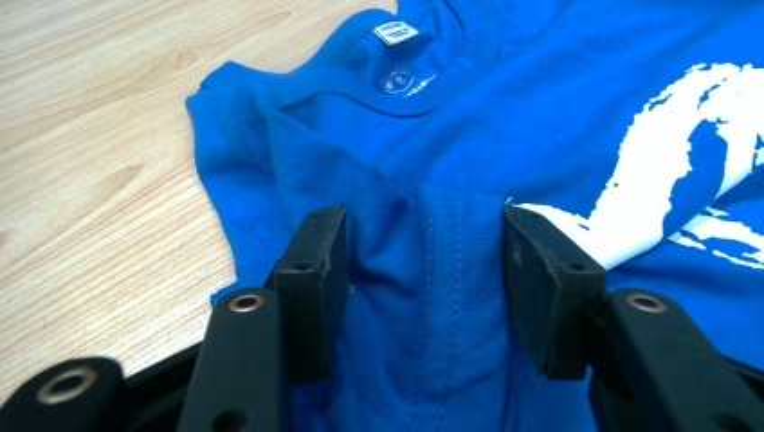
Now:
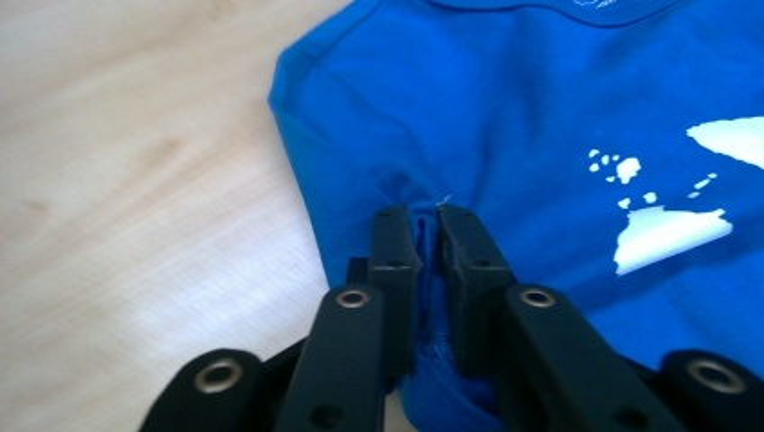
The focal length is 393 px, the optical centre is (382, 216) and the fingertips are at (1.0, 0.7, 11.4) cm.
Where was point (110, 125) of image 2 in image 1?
[76, 159]
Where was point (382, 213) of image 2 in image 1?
[314, 214]
